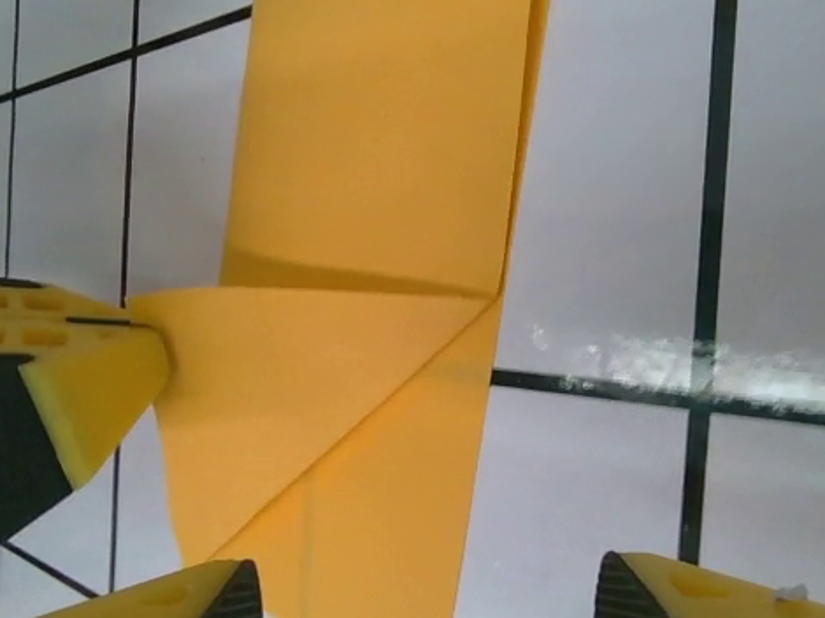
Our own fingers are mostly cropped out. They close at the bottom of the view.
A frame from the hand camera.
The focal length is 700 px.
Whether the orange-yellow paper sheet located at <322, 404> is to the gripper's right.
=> no
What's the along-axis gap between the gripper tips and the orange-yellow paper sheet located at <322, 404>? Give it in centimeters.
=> roughly 8.6 centimeters
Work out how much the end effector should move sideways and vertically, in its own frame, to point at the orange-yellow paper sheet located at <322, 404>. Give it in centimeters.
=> left: 2.6 centimeters, then down: 2.4 centimeters
